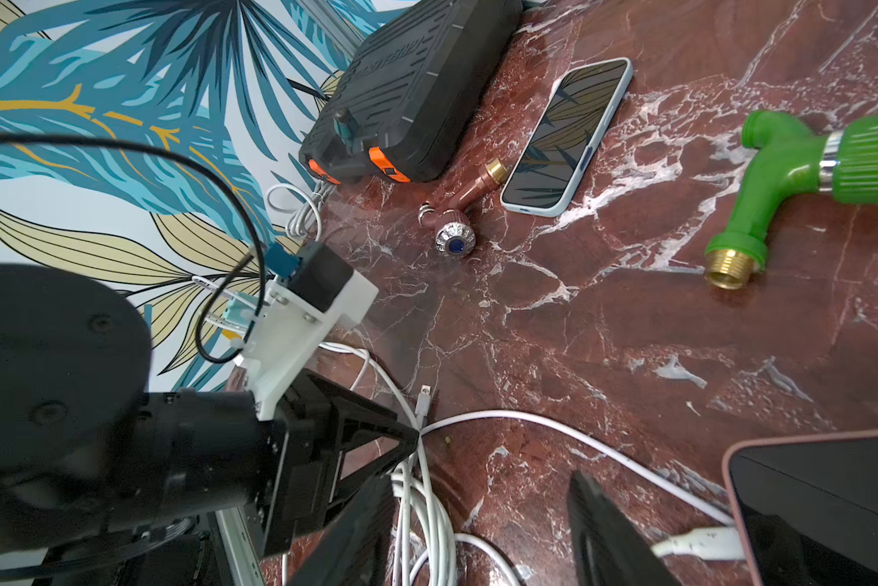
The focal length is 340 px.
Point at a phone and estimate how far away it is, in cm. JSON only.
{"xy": [589, 90], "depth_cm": 31.5}
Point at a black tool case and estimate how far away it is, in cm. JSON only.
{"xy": [413, 79], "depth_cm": 40.8}
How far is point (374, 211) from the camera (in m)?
0.514
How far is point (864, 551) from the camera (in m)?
0.130
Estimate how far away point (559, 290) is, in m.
0.262
